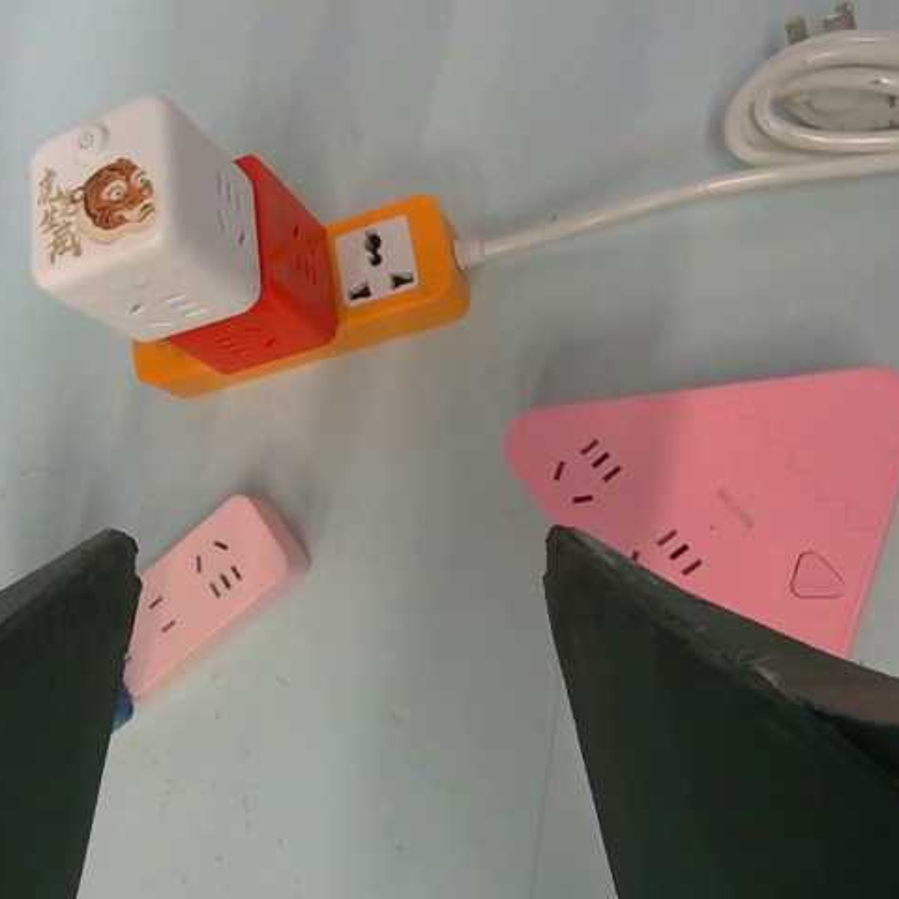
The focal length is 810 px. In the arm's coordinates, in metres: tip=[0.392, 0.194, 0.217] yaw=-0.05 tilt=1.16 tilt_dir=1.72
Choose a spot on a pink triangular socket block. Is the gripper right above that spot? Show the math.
Pink triangular socket block: at (735, 478)
Spot straight below the gripper: (543, 600)
Gap right in the picture ≈ 0.073 m
Gap up in the picture ≈ 0.037 m
Picture right, in the arm's axes = (cos(yaw), sin(yaw)) = (cos(-0.05), sin(-0.05)) = (0.999, -0.050)
Picture up, in the arm's axes = (-sin(yaw), cos(yaw)) = (0.050, 0.999)
Move = gap right × picture right + gap up × picture up = 0.073 × (0.999, -0.050) + 0.037 × (0.050, 0.999) = (0.075, 0.033) m
Target = tip + move = (0.392, 0.194) + (0.075, 0.033) = (0.467, 0.227) m
Length of the move = √(0.075² + 0.033²) = 0.082 m
Lined up (within 0.02 m)? 0.082 ≥ 0.02, so no
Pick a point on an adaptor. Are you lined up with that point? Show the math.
Adaptor: at (145, 235)
Spot straight below the gripper: (543, 600)
Gap right in the picture ≈ -0.081 m
Gap up in the picture ≈ 0.101 m
Picture right, in the arm's axes = (cos(yaw), sin(yaw)) = (cos(-0.05), sin(-0.05)) = (0.999, -0.050)
Picture up, in the arm's axes = (-sin(yaw), cos(yaw)) = (0.050, 0.999)
Move = gap right × picture right + gap up × picture up = -0.081 × (0.999, -0.050) + 0.101 × (0.050, 0.999) = (-0.076, 0.105) m
Target = tip + move = (0.392, 0.194) + (-0.076, 0.105) = (0.316, 0.299) m
Length of the move = √((-0.076)² + 0.105²) = 0.130 m
Lined up (within 0.02 m)? 0.130 ≥ 0.02, so no
